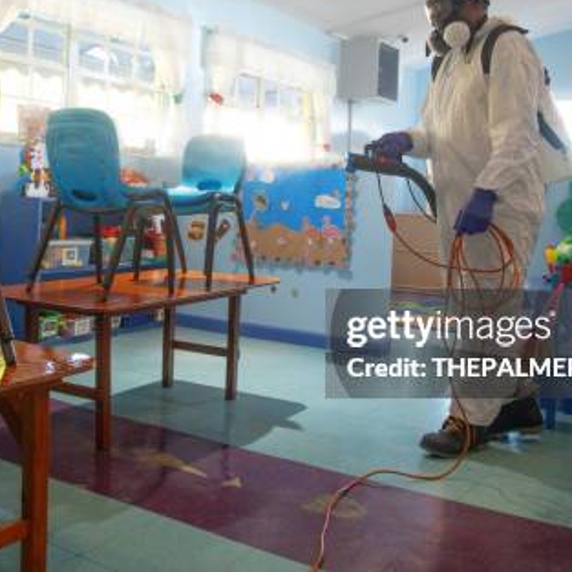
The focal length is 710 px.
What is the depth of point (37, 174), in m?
4.270
